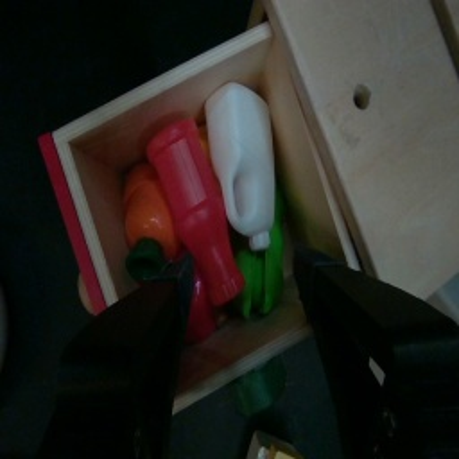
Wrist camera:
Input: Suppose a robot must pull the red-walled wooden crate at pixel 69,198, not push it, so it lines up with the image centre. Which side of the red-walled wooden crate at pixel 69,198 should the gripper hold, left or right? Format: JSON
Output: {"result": "right"}
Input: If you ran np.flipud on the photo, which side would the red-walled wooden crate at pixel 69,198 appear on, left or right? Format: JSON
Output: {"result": "left"}
